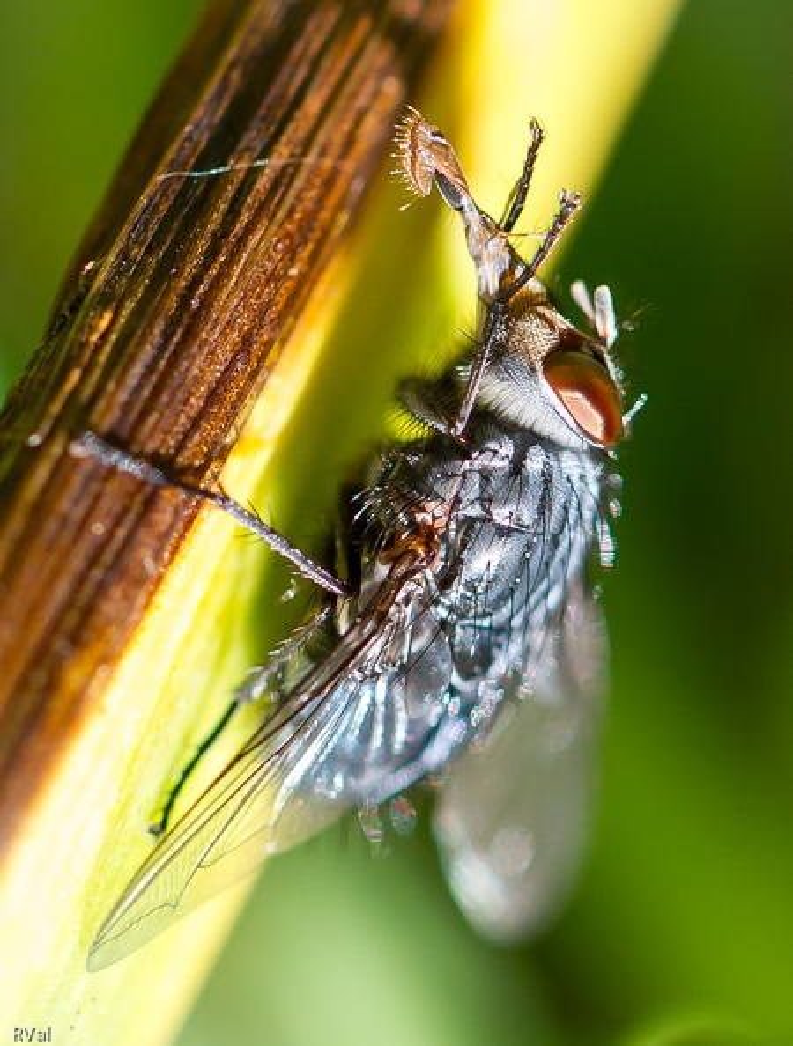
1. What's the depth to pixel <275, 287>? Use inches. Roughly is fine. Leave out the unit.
1
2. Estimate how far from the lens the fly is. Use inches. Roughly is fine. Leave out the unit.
1
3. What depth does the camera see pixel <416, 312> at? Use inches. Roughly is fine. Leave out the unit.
1
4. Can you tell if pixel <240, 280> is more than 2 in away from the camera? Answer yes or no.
No.
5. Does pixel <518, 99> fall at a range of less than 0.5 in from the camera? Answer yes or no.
No.
